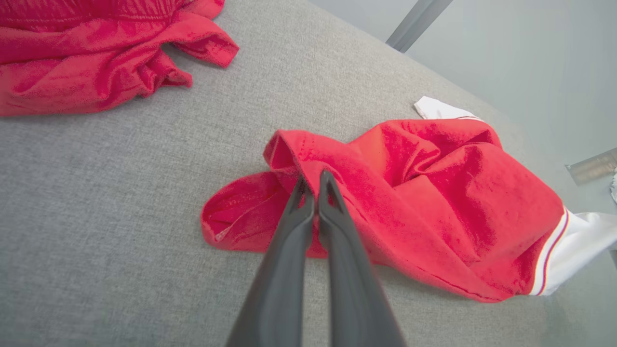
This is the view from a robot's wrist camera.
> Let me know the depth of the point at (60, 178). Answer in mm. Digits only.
131
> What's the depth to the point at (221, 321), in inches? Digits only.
5.5
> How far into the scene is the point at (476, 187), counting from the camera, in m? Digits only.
0.207
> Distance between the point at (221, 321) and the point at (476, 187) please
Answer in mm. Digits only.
225
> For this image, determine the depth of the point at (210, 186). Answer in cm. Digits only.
16.3
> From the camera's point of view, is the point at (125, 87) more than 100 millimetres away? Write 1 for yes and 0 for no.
1
